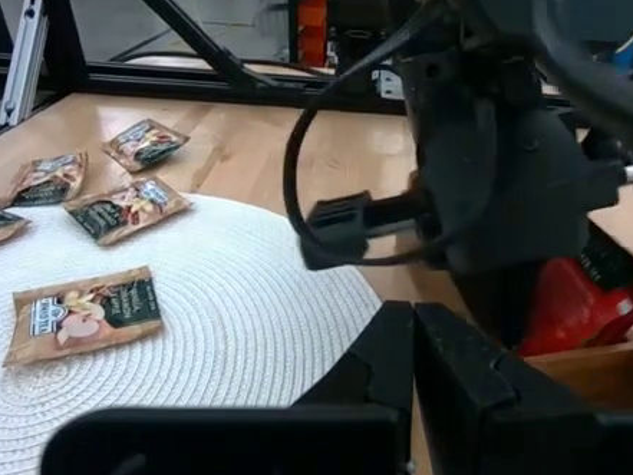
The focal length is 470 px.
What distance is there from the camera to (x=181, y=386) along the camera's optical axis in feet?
0.82

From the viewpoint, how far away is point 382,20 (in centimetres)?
50.8

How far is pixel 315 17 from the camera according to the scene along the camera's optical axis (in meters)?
2.21

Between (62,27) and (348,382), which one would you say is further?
(62,27)

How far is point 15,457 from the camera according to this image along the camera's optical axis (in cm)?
22.1

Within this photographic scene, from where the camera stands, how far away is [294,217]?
21.8 cm

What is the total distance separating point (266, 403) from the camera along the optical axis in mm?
239

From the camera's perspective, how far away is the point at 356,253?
213mm

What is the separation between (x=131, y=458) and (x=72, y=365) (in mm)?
258

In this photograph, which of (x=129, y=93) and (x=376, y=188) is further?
(x=129, y=93)

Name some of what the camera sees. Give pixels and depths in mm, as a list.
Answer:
- sachet (586, 302): 195 mm

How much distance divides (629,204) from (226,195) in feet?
1.20

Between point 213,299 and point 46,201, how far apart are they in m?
0.19

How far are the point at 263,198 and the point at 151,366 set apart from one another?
18.5cm

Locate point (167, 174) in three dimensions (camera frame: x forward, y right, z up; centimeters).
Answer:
(44.1, -13.5, 5.8)

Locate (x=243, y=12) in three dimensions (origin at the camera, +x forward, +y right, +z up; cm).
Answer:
(359.2, -55.1, 172.6)

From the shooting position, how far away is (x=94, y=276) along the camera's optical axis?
32.4 cm
